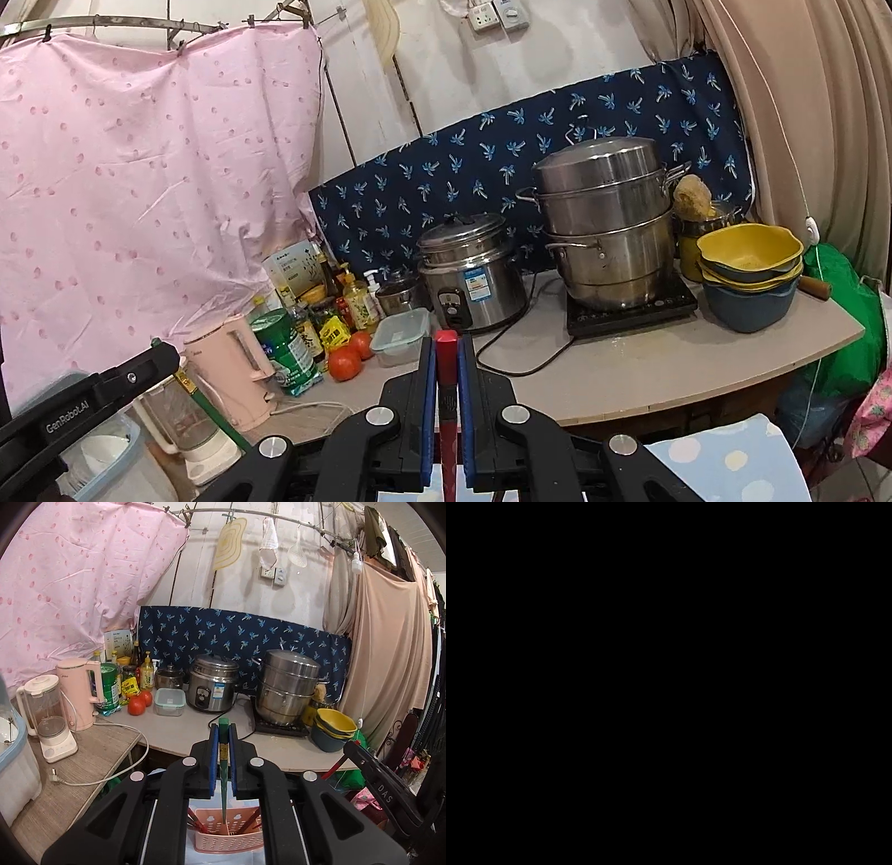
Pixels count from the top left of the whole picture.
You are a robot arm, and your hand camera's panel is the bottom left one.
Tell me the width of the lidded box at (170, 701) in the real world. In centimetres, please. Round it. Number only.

15

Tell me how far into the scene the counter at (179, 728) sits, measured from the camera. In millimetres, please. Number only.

684

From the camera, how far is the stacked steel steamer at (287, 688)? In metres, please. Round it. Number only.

0.69

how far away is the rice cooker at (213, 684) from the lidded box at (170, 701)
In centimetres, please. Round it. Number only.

22

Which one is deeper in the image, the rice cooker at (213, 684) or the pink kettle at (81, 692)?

rice cooker

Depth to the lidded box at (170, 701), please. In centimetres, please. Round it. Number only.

76

